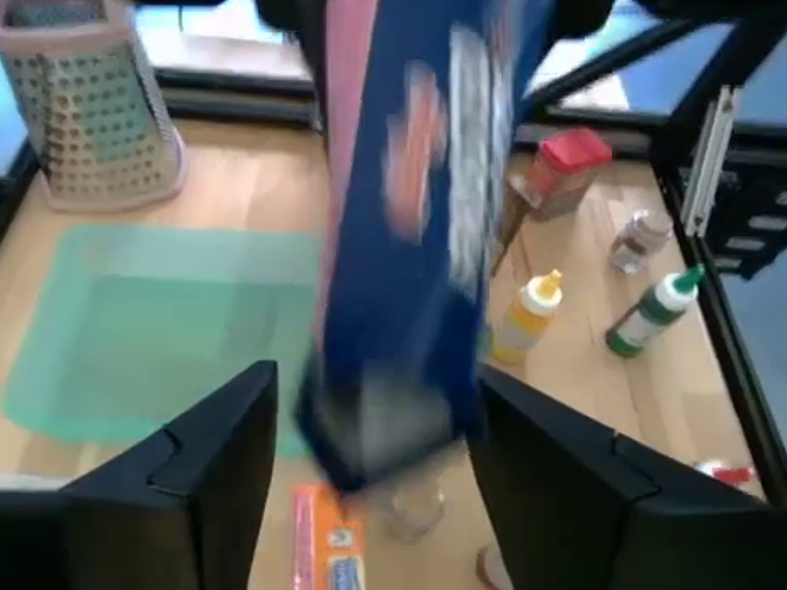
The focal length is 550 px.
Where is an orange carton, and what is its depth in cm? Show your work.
Pixel: (325, 558)
Opposite edges: (294, 536), (362, 536)
Size in the image = 362 - 294 = 68 px
Physical size ≈ 3.8 cm
Distance from the camera = focal length × physical size / size in the image = 550 × 3.8 / 68 = 30.7 cm
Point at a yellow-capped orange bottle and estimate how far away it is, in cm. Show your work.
Pixel: (537, 301)
Opposite edges: (510, 305), (546, 327)
Size in the image = √((546 - 510)² + (327 - 305)²) = 42 px
Physical size ≈ 3.4 cm
Distance from the camera = focal length × physical size / size in the image = 550 × 3.4 / 42 = 44.5 cm
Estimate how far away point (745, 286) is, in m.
1.590
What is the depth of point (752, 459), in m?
0.474
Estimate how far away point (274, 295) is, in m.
0.538
